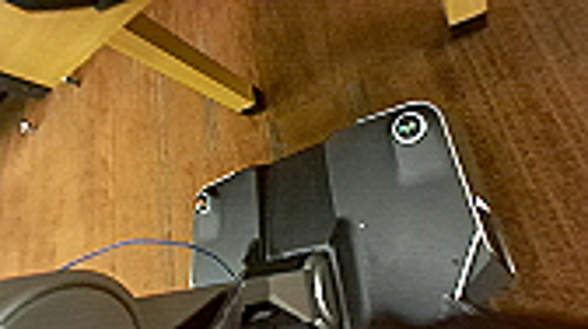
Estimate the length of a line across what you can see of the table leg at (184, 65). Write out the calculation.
True size ≈ 8.5 cm
Endpoints: (178, 77), (193, 49)
Size in pixels = √((193 - 178)² + (77 - 49)²) = 32 px
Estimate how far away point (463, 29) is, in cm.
79.0
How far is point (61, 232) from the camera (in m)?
1.978
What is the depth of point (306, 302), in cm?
45.4
